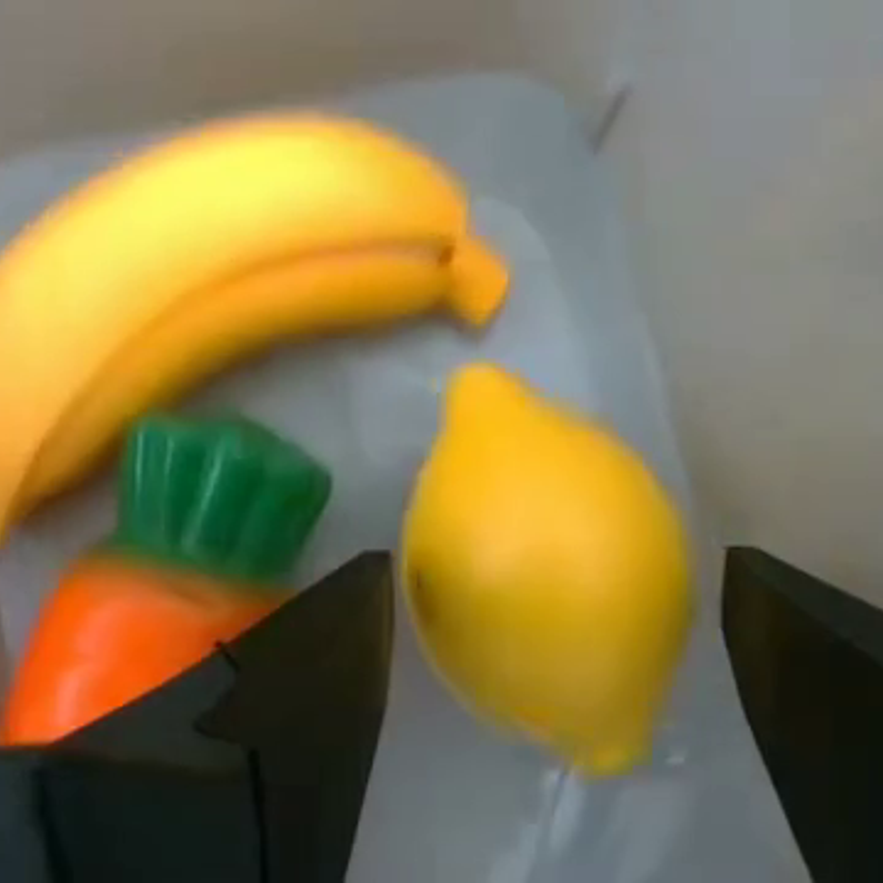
Move the yellow banana at [160, 273], not the camera: which way, horizontally, gets it centred in the image?
Right.
Looking at the gripper camera image, is the yellow lemon at [550, 565] wider than 2.4 centimetres?
Yes.
relative to the yellow lemon at [550, 565], is the yellow banana at [160, 273] left or right in the picture?
Left.
Which horizontal direction does the yellow lemon at [550, 565] take toward the orange carrot at [111, 641] in this image, right or left?
Left.
In screen terms, is the yellow banana at [160, 273] up or down from the orange carrot at [111, 641]?
Up.
